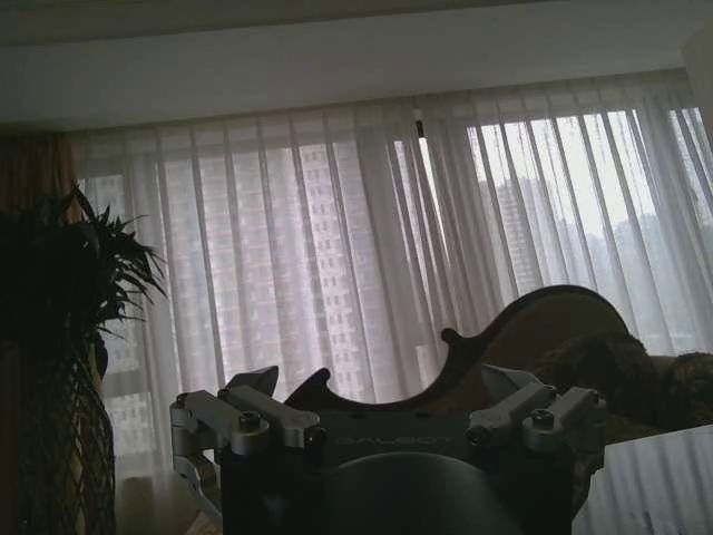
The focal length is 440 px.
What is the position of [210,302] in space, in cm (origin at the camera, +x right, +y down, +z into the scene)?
(-78.8, 17.3, 233.1)

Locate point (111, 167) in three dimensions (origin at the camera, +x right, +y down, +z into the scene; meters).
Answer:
(-1.363, -0.567, 2.409)

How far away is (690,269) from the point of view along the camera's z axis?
2.617m

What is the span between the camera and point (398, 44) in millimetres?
1909

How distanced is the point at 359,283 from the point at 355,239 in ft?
0.830

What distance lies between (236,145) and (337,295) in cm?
102.9

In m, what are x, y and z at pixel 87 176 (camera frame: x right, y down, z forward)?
(-1.488, -0.514, 2.389)

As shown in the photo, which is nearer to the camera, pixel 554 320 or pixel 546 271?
pixel 554 320

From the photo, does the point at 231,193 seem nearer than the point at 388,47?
No

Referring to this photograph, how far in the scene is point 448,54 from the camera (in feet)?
6.759

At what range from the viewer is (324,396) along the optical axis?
5.732 ft

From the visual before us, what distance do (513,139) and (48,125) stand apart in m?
2.554

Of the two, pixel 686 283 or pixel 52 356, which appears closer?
pixel 52 356

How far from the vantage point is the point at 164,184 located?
7.924 feet

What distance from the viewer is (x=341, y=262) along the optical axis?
2435 mm

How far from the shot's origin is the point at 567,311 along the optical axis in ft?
6.067

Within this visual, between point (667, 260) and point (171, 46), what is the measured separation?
2.880 m

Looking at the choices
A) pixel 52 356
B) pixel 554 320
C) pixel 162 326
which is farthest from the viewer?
pixel 162 326

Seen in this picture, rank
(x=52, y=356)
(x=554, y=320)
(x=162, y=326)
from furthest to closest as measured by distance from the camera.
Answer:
1. (x=162, y=326)
2. (x=554, y=320)
3. (x=52, y=356)

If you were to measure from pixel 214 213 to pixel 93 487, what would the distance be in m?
1.402

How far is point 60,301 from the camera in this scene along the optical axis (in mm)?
1521

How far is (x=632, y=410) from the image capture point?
1.508 metres

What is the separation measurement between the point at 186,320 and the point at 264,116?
4.034 ft
